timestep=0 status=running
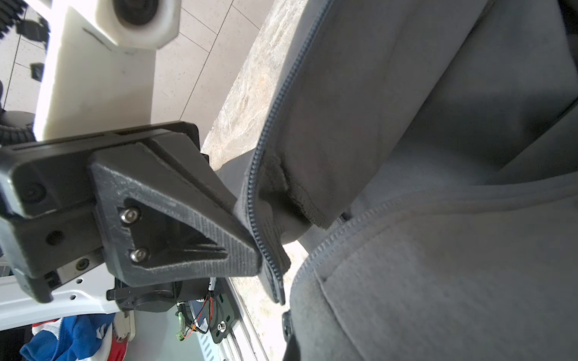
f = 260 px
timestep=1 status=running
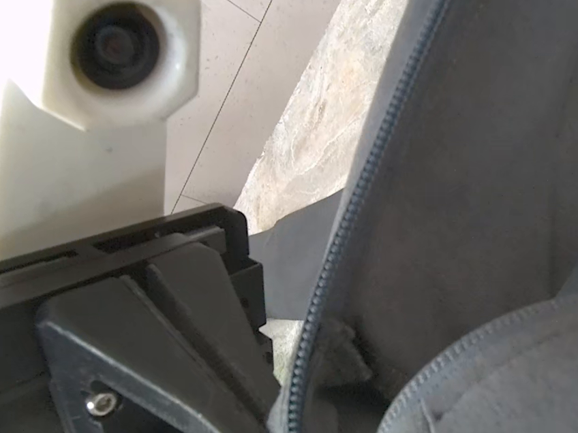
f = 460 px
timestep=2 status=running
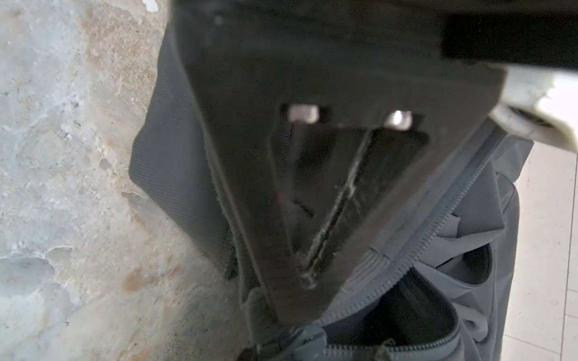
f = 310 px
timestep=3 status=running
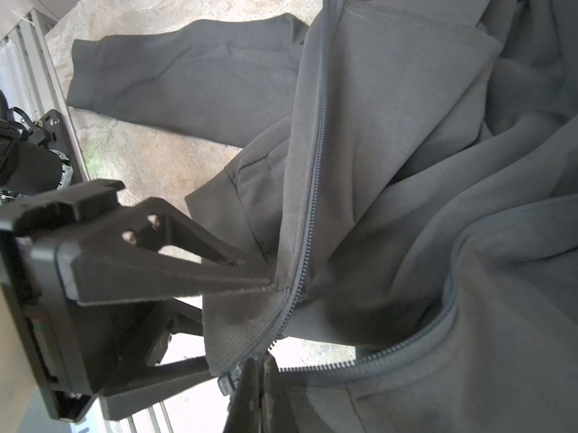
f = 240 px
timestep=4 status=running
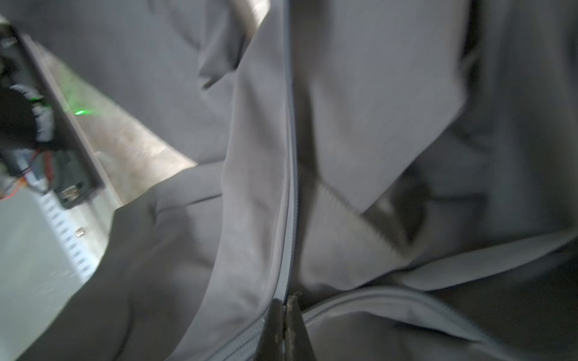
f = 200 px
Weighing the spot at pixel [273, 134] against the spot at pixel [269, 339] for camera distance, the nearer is the spot at pixel [269, 339].
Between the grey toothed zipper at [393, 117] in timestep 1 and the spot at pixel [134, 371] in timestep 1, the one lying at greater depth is the spot at pixel [134, 371] in timestep 1.
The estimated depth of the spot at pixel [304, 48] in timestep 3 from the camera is 20.8 cm.
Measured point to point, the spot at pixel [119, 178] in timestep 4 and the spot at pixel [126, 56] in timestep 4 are 12.3 cm apart.
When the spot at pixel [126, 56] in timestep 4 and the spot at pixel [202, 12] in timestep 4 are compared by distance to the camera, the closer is the spot at pixel [202, 12] in timestep 4.
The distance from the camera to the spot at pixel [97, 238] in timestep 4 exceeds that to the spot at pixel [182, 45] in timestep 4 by 6.4 cm.
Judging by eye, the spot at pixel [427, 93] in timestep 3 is 21.1 cm from the camera.
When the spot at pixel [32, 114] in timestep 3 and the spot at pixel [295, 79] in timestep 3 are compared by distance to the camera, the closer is the spot at pixel [295, 79] in timestep 3.
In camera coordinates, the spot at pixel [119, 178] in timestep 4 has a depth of 23.0 cm.
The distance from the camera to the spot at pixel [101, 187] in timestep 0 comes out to 12.6 cm.
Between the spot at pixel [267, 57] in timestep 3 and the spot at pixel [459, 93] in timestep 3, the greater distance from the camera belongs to the spot at pixel [267, 57] in timestep 3.
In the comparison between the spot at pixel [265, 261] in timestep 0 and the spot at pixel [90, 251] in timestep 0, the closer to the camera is the spot at pixel [265, 261] in timestep 0.
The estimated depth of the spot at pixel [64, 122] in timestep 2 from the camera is 15.6 cm.
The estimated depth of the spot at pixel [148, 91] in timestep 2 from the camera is 17.7 cm.
